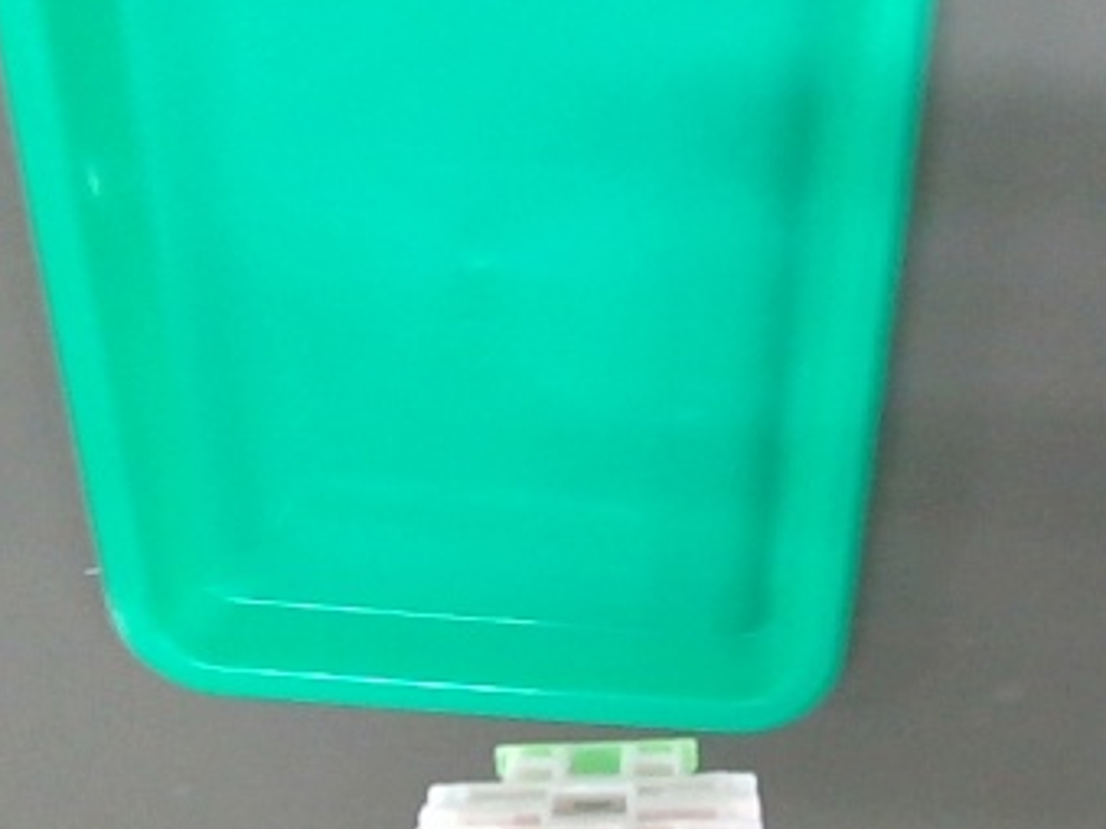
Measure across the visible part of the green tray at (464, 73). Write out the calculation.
True span ≈ 26.5 cm
Edges: (34, 228), (902, 228)
Apparent span = 902 - 34 = 868 px
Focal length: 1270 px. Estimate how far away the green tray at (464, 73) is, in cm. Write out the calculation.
Depth = focal length · true span / apparent span = 1270 · 26.5 / 868 = 38.8 cm
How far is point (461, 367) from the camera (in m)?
0.436
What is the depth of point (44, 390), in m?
0.448
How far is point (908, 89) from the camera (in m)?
0.359
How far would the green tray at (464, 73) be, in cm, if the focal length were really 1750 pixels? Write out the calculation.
Depth = focal length · true span / apparent span = 1750 · 26.5 / 868 = 53.4 cm
